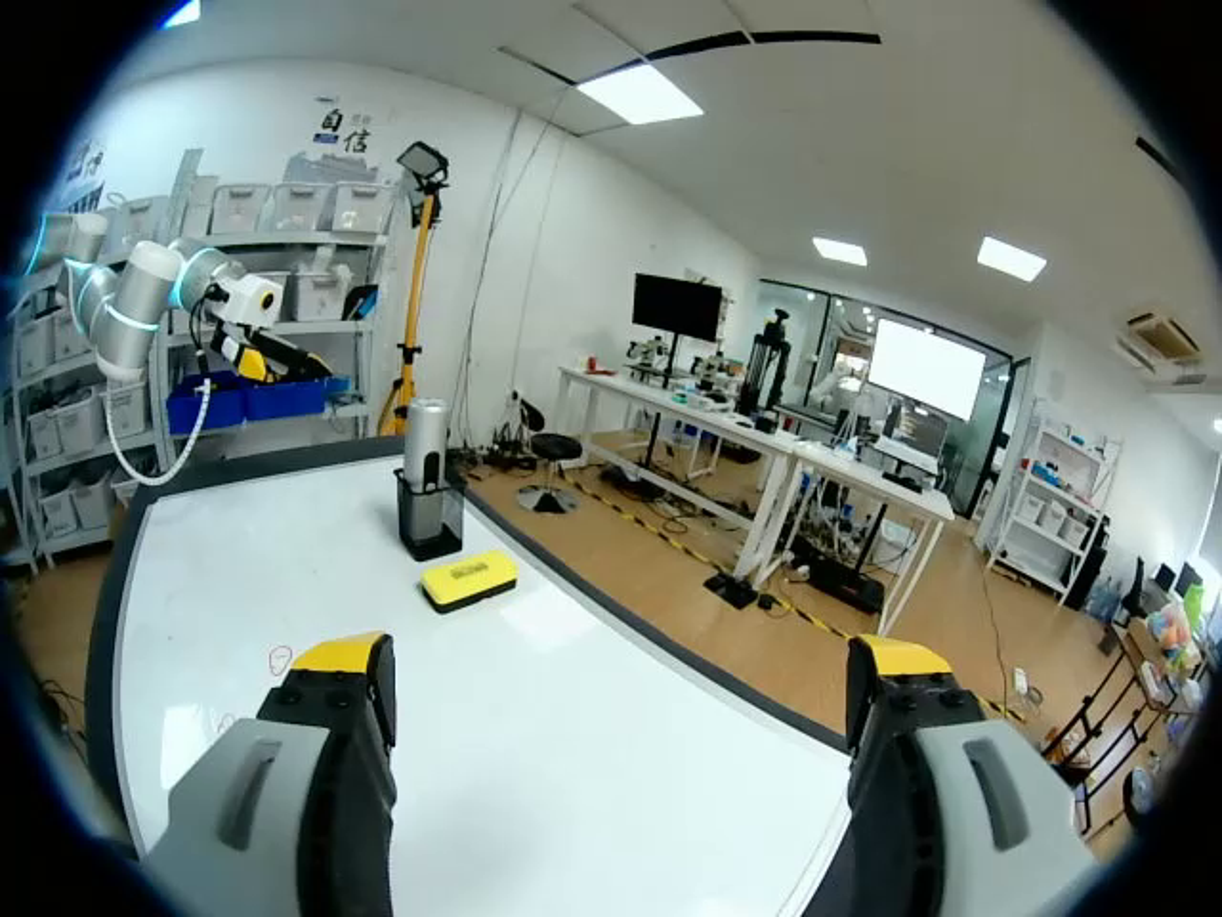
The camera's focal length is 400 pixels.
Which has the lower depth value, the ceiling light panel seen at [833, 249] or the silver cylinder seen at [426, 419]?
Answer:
silver cylinder
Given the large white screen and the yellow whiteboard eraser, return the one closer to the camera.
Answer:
yellow whiteboard eraser
